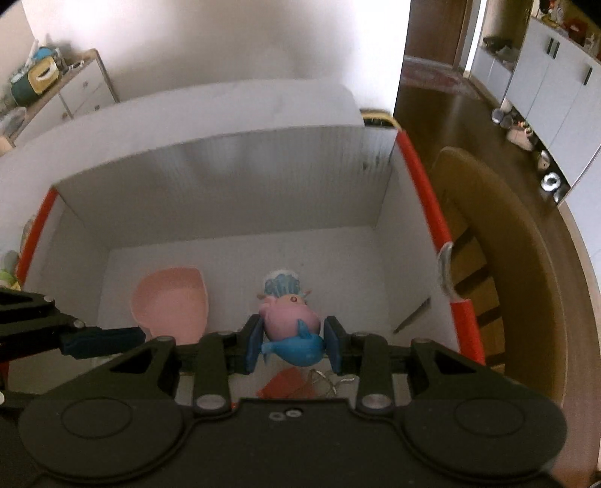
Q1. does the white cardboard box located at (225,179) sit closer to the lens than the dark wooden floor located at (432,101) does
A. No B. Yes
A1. B. Yes

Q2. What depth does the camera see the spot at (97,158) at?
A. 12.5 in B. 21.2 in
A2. A. 12.5 in

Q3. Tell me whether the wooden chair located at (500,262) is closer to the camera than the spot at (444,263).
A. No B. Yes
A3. A. No

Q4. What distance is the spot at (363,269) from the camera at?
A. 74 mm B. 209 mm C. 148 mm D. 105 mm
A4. B. 209 mm

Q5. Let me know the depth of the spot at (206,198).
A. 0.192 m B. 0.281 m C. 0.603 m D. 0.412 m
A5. A. 0.192 m

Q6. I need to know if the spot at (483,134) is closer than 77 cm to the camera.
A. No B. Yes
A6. A. No

